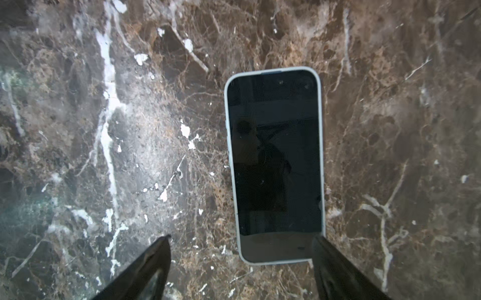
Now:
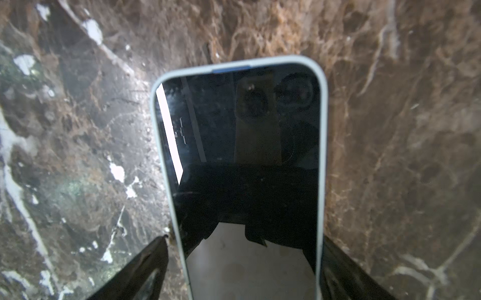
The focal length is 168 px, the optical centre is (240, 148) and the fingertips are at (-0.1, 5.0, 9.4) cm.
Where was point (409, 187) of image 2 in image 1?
[363, 147]
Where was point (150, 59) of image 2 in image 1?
[219, 63]
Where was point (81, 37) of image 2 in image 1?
[180, 47]
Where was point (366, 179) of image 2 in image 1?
[339, 141]
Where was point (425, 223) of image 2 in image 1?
[374, 172]
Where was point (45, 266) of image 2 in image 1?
[111, 204]
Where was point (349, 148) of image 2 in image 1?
[328, 122]
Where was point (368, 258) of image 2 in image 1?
[342, 197]
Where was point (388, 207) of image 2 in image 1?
[352, 160]
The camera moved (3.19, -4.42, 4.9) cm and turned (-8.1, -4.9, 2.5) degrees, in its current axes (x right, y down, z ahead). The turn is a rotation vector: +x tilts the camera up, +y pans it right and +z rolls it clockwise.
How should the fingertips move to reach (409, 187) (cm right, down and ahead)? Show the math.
Same point in image 1: (363, 147)
Lens distortion: small
With the camera's turn undone = (363, 147) rotated by (8.1, 4.9, -2.5) degrees = (388, 116)
Parallax in y = 116 − 187 = -71 px
Pixels from centre = 116 − 148 = -32 px
Depth = (focal length × move down − pixels from centre × move ahead) / parallax = (168 × (-4.42) − (-32) × 4.9) / (-71) = (-742.56 − (-156.8)) / (-71) = -585.76 / (-71) = 8.3 cm
Right of the camera = (x − centre x) × depth / focal length = (409 − 240) × 8.3 / 168 = 8.3 cm
Down from the camera = (y − centre y) × depth / focal length = (187 − 148) × 8.3 / 168 = 1.9 cm
From the fingertips = (right, down, depth) − fingertips = (8.3, 1.9, 8.3) − (-0.1, 5.0, 9.4) = (8.4, -3.1, -1.1) cm
Would the fingertips close on that exact spot? no
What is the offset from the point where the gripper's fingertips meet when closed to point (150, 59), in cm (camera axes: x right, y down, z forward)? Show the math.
Same point in image 1: (219, 63)
Lens distortion: small
With the camera's turn undone = (219, 63) rotated by (8.1, 4.9, -2.5) degrees = (228, 32)
Parallax in x = 228 − 150 = 78 px
Pixels from centre = 228 − 240 = -12 px
Depth = (focal length × move right − pixels from centre × move ahead) / parallax = (168 × 3.19 − (-12) × 4.9) / 78 = (535.92 − (-58.8)) / 78 = 594.72 / 78 = 7.6 cm
Right of the camera ≈ -4.1 cm
Down from the camera ≈ -3.8 cm
From the fingertips = (right, down, depth) − fingertips = (-4.1, -3.8, 7.6) − (-0.1, 5.0, 9.4) = (-4.0, -8.8, -1.8) cm
Would the fingertips close on that exact spot? no
